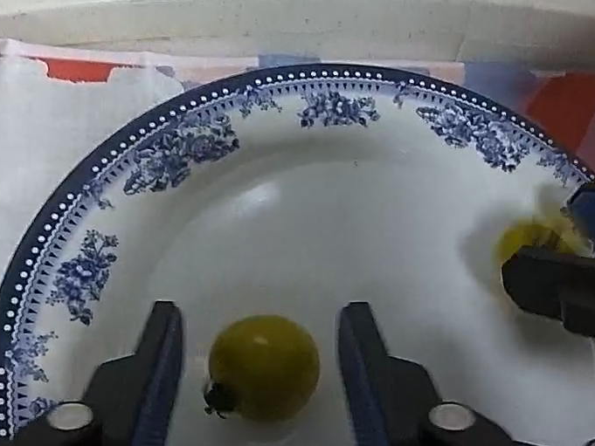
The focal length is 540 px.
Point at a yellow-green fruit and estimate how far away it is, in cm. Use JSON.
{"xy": [265, 367], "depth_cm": 11.7}
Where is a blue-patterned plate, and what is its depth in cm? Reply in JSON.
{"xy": [127, 182], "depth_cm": 17.2}
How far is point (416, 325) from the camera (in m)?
0.15
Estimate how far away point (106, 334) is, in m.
0.14
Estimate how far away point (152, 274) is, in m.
0.16
